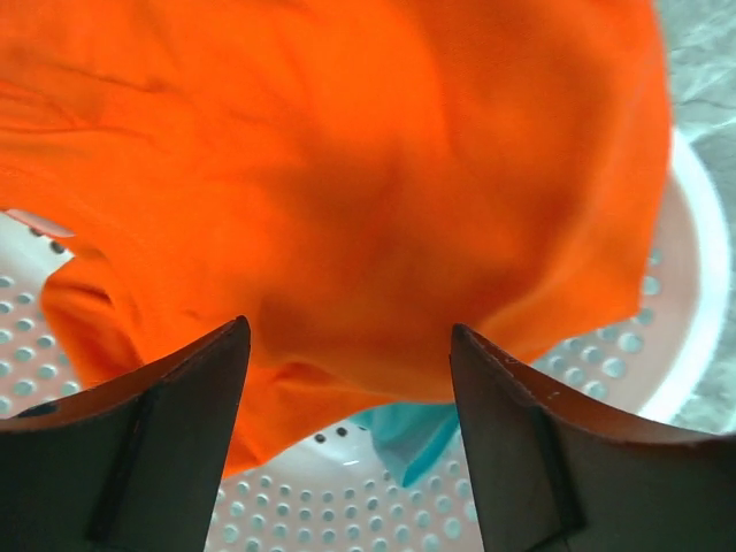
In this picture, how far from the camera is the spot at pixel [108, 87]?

~6in.

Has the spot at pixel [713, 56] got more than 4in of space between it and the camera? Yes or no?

Yes.

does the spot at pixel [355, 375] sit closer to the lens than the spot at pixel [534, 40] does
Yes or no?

No.

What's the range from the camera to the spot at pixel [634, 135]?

~5in.

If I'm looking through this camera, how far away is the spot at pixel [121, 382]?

~4in.

